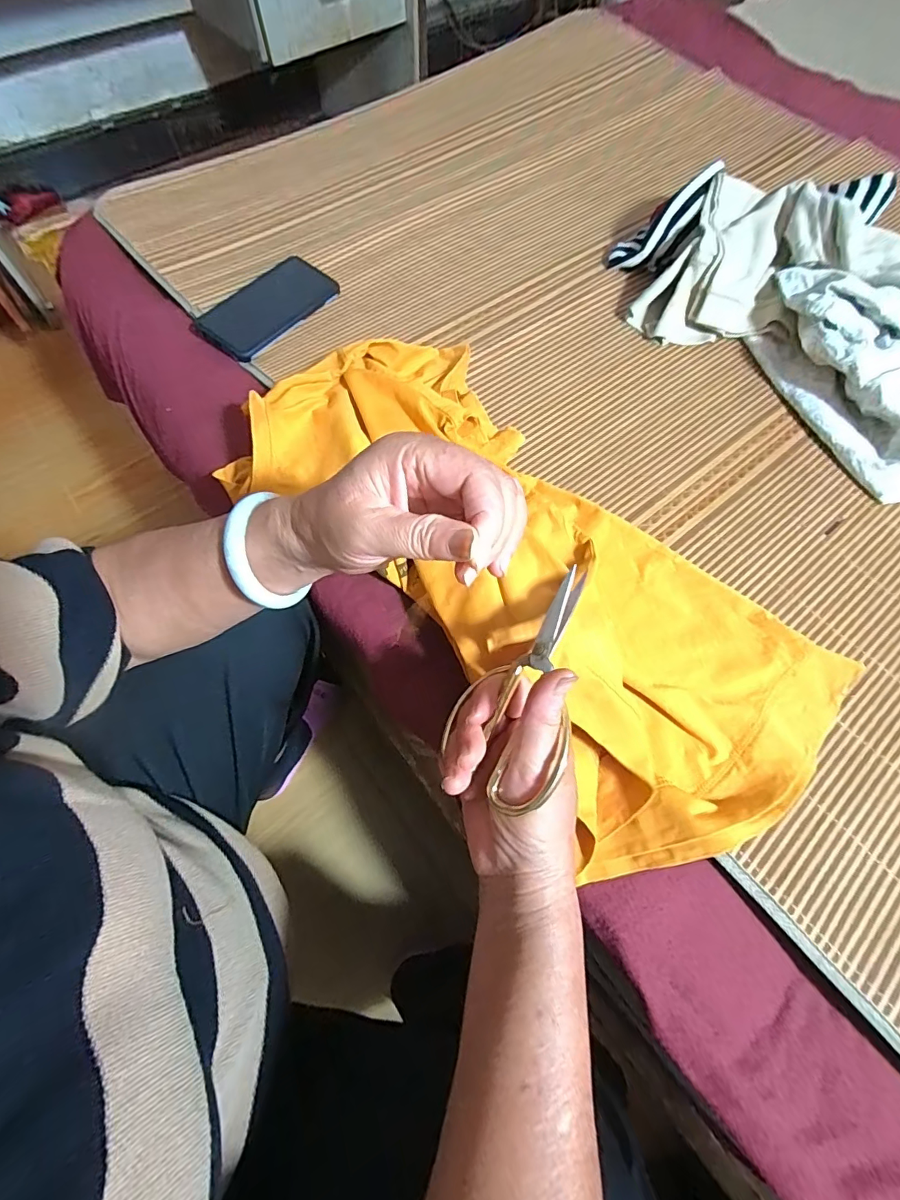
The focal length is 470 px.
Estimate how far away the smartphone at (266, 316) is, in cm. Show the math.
Opposite edges: (215, 347), (319, 269)
Actual span parallel to the image plane: about 15.1 cm
Span in the image = sqrt((319 - 215)^2 + (347 - 269)^2) = 130 px
Distance from the camera = focal length * actual span / span in the image = 470 * 15.1 / 130 = 54.6 cm
